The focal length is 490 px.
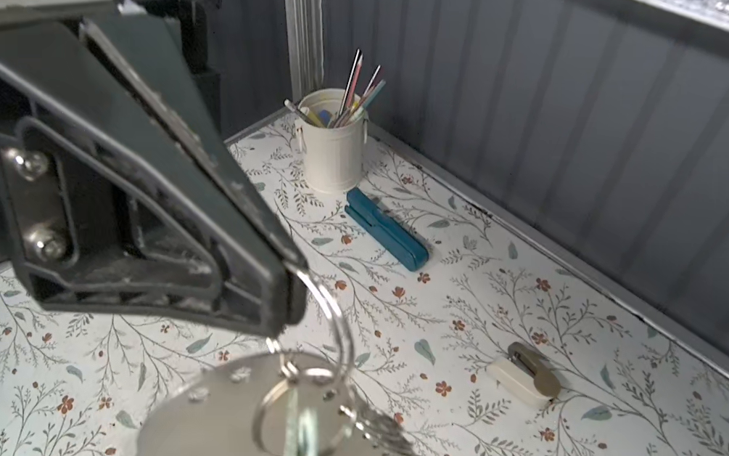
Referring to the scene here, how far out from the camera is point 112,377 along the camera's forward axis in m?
0.541

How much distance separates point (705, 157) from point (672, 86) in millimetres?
75

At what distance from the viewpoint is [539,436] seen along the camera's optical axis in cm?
53.3

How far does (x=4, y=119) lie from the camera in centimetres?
9.6

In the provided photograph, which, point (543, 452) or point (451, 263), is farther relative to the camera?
point (451, 263)

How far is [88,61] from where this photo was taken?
98 millimetres

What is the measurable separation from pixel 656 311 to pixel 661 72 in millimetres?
267

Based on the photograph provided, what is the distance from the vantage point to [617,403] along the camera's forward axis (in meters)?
0.562

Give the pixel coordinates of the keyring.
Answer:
(204,420)

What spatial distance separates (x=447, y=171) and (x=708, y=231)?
35.2 cm

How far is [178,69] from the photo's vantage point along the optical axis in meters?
0.109

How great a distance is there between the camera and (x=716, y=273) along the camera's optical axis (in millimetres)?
592

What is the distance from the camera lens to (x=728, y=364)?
60.2 cm

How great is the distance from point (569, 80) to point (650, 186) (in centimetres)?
14.3

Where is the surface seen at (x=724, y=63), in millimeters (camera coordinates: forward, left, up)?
(491, -317, 139)

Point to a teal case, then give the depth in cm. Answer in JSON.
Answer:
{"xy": [384, 229], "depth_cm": 67.1}

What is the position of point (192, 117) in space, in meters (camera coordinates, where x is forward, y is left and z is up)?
(0.099, 0.037, 0.022)

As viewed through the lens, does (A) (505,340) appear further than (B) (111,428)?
Yes

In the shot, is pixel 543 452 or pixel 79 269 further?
pixel 543 452
